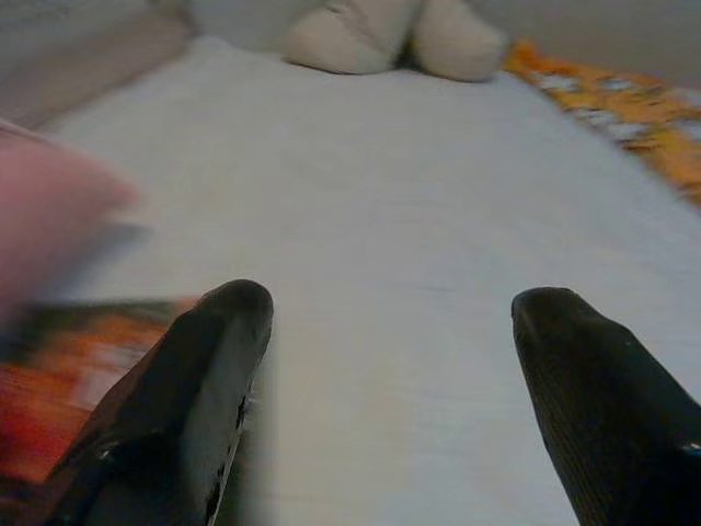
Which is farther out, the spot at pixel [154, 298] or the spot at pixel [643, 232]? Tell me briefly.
It would be the spot at pixel [643, 232].
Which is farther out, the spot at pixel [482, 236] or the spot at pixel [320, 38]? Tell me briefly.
It would be the spot at pixel [320, 38].
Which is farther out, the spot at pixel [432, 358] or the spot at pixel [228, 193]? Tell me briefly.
It would be the spot at pixel [228, 193].
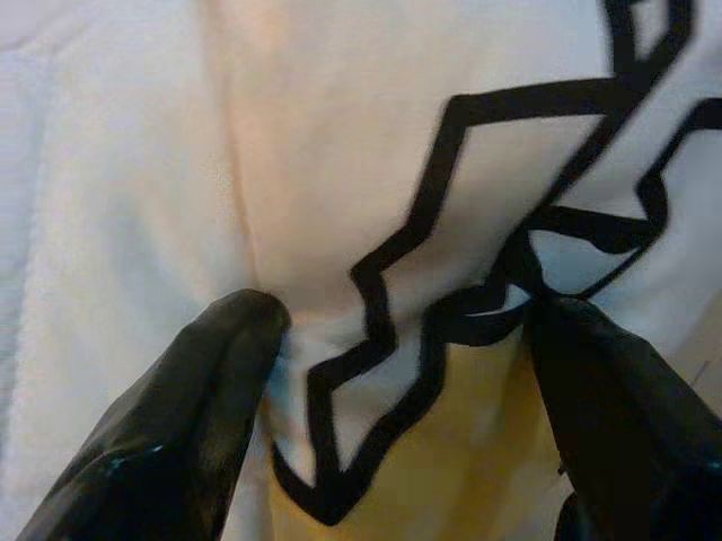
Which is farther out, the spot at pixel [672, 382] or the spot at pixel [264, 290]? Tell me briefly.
It would be the spot at pixel [264, 290].
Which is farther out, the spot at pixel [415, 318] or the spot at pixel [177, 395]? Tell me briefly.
It would be the spot at pixel [415, 318].
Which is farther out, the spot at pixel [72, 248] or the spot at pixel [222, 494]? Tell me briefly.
It would be the spot at pixel [72, 248].
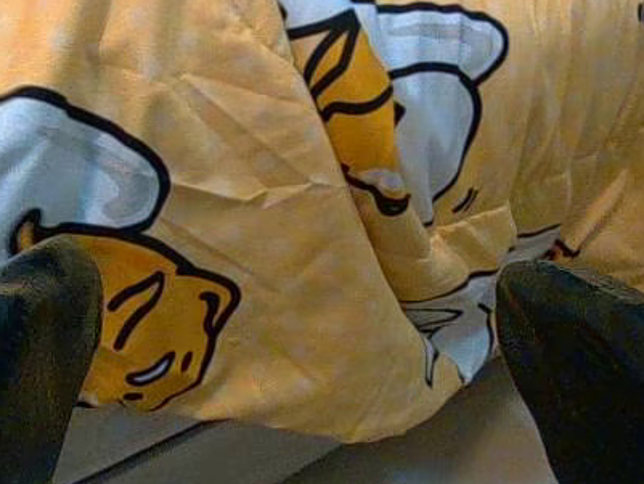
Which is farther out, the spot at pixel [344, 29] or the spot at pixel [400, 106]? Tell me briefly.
It would be the spot at pixel [400, 106].
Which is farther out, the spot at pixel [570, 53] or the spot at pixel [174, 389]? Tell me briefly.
It would be the spot at pixel [570, 53].
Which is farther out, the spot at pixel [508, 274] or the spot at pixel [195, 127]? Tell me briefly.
It would be the spot at pixel [195, 127].
